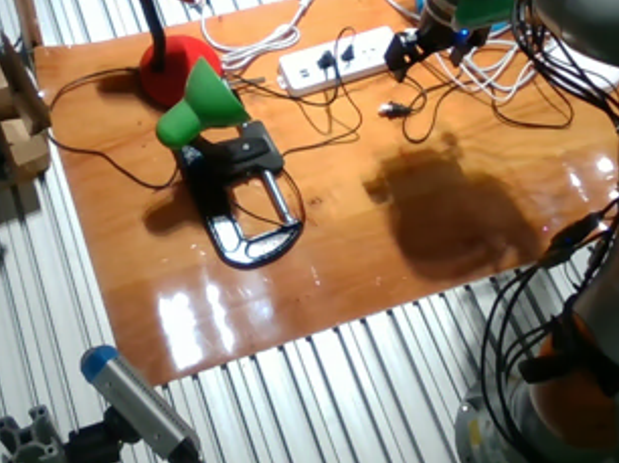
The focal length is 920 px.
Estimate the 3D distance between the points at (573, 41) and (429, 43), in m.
0.386
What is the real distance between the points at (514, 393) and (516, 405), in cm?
1.3
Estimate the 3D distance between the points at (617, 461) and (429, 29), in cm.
57.3
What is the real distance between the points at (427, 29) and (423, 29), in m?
0.010
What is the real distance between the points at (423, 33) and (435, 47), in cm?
3.2
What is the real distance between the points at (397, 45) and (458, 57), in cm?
13.1
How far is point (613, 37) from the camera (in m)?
0.835
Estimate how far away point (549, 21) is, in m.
0.897
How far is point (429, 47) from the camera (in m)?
1.248
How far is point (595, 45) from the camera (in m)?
0.851
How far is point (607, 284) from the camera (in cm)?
90.0
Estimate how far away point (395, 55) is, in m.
1.246
